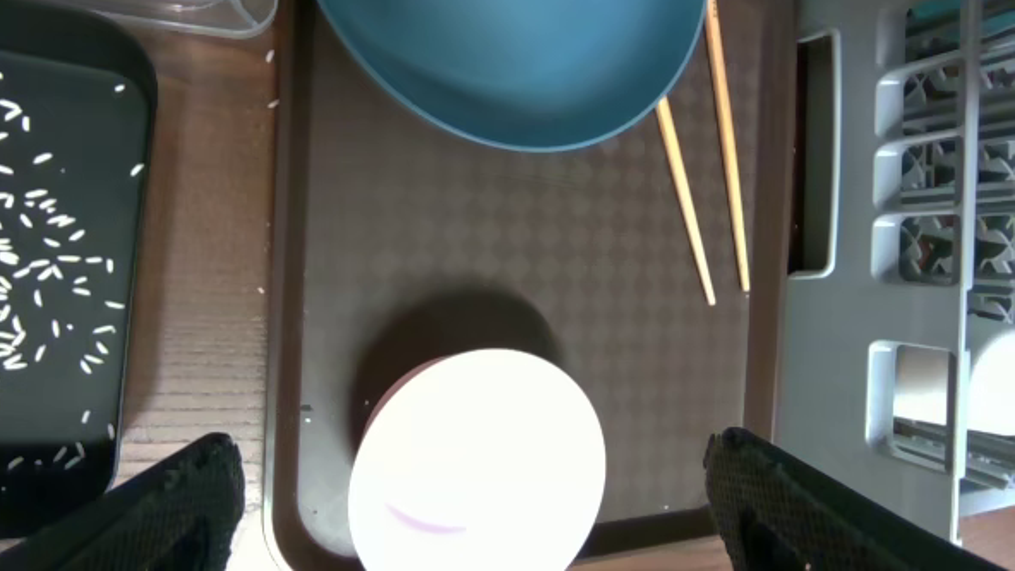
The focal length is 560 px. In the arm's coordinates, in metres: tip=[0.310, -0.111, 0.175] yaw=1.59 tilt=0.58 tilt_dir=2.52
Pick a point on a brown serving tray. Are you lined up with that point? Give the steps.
Brown serving tray: pixel (460, 246)
Where the gripper would land: (329, 332)
Offset right in the image ~ 0.065 m
Offset up in the image ~ 0.042 m
Image right, in the arm's axes = (cos(yaw), sin(yaw)) = (cos(1.59), sin(1.59)) = (-0.019, 1.000)
Image up, in the arm's axes = (-sin(yaw), cos(yaw)) = (-1.000, -0.019)
Move = offset right * image right + offset up * image up = 0.065 * (-0.019, 1.000) + 0.042 * (-1.000, -0.019) = (-0.043, 0.064) m
Target = tip + move = (0.310, -0.111) + (-0.043, 0.064) = (0.267, -0.047) m
Distance to move = sqrt((-0.043)**2 + 0.064**2) = 0.077 m
Lined up (within 0.02 m)? 0.077 >= 0.02, so no
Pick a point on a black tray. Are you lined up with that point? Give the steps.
Black tray: pixel (64, 55)
Where the gripper would land: (329, 332)
Offset right in the image ~ -0.106 m
Offset up in the image ~ 0.115 m
Image right, in the arm's axes = (cos(yaw), sin(yaw)) = (cos(1.59), sin(1.59)) = (-0.019, 1.000)
Image up, in the arm's axes = (-sin(yaw), cos(yaw)) = (-1.000, -0.019)
Move = offset right * image right + offset up * image up = -0.106 * (-0.019, 1.000) + 0.115 * (-1.000, -0.019) = (-0.113, -0.108) m
Target = tip + move = (0.310, -0.111) + (-0.113, -0.108) = (0.197, -0.219) m
Distance to move = sqrt((-0.113)**2 + (-0.108)**2) = 0.156 m
Lined up (within 0.02 m)? 0.156 >= 0.02, so no
